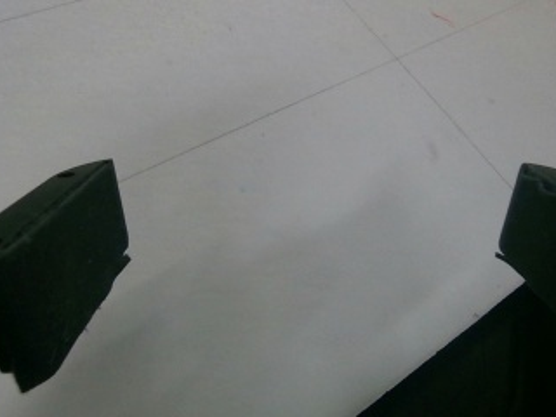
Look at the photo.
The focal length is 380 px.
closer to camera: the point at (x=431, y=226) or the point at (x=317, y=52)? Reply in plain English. Of the point at (x=431, y=226) and the point at (x=317, y=52), the camera is closer to the point at (x=431, y=226).
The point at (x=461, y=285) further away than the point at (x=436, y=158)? no
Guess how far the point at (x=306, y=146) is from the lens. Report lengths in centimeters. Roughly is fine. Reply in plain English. In camera coordinates, the point at (x=306, y=146) has a depth of 15cm.
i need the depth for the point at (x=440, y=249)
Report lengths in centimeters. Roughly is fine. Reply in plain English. The point at (x=440, y=249) sits 14cm from the camera.
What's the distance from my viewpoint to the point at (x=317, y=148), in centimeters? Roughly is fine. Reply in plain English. From the look of it, the point at (x=317, y=148) is 15cm from the camera.
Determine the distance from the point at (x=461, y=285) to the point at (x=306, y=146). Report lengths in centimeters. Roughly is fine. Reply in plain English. Taking depth into account, the point at (x=461, y=285) and the point at (x=306, y=146) are 8cm apart.
